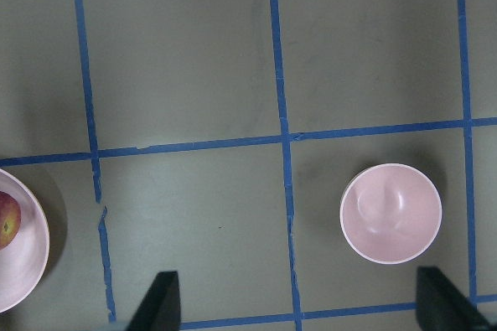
> Someone who gets it right says the apple is on which side of the gripper in the camera view, right or left?
Left
> If only the left half of the picture were kept, would the small pink bowl at <390, 214> be cropped out?
Yes
> Should a person facing the camera turn left to look at the apple?
No
